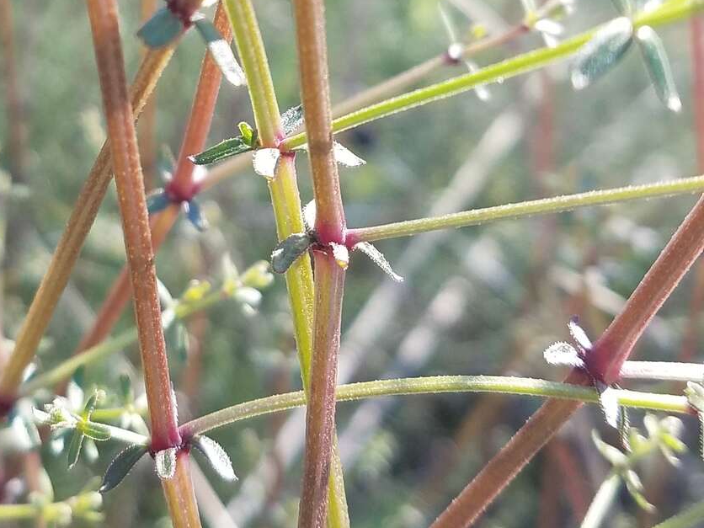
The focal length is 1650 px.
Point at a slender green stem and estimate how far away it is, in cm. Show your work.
Pixel: (435, 387)
Opposite edges: (187, 425), (684, 397)
Span in pixels = sqrt((684 - 187)^2 + (425 - 397)^2) = 498 px
Actual span ≈ 2.9 cm
Distance = focal length * actual span / span in pixels = 1650 * 2.9 / 498 = 9.6 cm
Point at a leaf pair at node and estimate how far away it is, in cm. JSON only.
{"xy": [632, 25], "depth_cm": 8.9}
